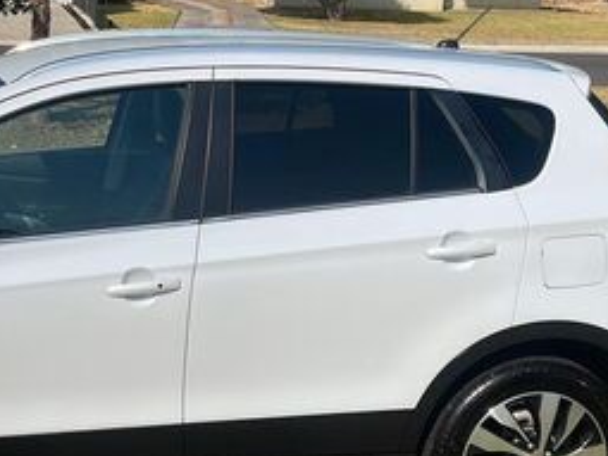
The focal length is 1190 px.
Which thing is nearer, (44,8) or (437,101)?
(437,101)

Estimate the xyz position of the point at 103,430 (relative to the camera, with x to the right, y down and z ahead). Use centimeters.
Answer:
(-61, 62, 358)

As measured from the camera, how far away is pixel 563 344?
158 inches

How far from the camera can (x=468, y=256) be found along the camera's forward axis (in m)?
3.82

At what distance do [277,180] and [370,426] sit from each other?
32.8 inches

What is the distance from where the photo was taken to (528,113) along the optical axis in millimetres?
4054

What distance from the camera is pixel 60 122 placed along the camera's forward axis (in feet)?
12.2

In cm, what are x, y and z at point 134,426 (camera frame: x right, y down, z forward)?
(-51, 60, 360)

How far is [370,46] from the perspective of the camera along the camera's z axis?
4116 millimetres

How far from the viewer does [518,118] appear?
4038 mm

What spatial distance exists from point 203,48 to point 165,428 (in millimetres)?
1223

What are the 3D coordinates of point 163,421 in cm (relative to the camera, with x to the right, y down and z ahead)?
(-43, 59, 363)

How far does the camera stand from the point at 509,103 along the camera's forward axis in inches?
159

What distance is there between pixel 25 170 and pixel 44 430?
0.84m

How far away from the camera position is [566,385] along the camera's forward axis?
13.0ft

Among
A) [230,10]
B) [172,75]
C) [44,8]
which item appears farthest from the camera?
[230,10]

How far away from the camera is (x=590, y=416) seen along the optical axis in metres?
4.03

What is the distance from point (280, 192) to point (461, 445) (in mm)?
997

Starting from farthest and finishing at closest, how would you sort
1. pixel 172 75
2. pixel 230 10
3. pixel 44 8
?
pixel 230 10, pixel 44 8, pixel 172 75

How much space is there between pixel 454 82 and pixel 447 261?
1.99 feet

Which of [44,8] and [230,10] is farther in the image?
[230,10]

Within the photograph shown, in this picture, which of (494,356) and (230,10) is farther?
(230,10)

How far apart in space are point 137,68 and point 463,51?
1.26 m
